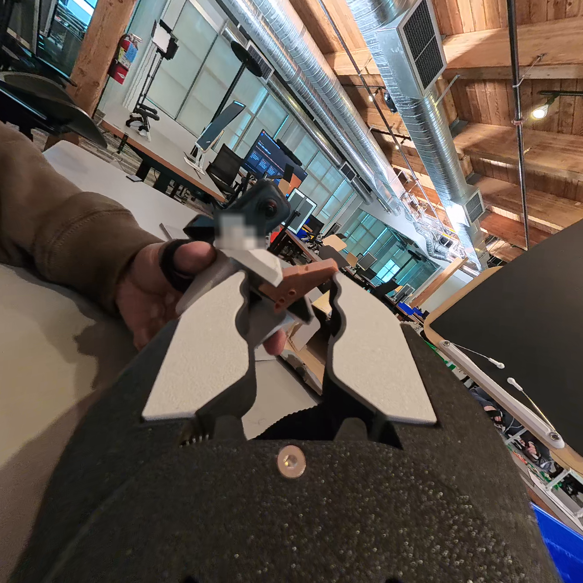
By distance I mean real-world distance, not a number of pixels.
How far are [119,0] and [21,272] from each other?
9.474 ft

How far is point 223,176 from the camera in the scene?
446.5cm

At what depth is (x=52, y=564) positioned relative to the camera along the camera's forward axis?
40 millimetres

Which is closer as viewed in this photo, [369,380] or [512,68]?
[369,380]

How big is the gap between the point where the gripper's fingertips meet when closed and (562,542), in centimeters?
43.5

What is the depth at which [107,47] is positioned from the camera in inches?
75.58

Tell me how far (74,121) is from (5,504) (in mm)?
463

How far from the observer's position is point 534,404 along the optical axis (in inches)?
15.73

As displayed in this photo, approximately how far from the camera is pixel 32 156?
0.722 ft

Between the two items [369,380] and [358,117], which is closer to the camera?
[369,380]

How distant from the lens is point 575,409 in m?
0.380

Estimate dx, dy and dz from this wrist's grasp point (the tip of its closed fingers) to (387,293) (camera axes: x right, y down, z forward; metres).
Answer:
(1.614, 0.042, 3.976)

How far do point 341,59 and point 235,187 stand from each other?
8.956 ft

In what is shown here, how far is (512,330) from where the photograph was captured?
0.468 metres

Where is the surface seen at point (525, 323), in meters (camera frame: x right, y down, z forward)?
(0.445, 0.060, 0.465)

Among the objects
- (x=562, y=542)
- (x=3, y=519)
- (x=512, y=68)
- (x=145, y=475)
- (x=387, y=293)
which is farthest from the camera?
(x=387, y=293)

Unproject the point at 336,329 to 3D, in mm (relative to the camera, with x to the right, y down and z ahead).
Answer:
(19, 16, 103)

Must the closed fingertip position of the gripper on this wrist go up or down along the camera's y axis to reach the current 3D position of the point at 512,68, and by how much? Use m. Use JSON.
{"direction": "up", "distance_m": 1.748}

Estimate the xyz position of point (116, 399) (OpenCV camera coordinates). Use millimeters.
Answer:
(-46, 28, 64)

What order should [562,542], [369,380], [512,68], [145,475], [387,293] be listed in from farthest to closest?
[387,293], [512,68], [562,542], [369,380], [145,475]

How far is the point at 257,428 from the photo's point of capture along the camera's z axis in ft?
0.783

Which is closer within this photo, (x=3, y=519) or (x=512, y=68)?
(x=3, y=519)

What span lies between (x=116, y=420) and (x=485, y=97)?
4545mm

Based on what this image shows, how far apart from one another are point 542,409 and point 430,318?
0.738ft

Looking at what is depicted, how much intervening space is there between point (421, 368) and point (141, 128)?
7.010 feet

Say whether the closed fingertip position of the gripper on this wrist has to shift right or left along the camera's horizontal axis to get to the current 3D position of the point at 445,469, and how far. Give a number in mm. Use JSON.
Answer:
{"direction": "right", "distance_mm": 34}

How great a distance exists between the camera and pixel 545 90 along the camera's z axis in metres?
2.467
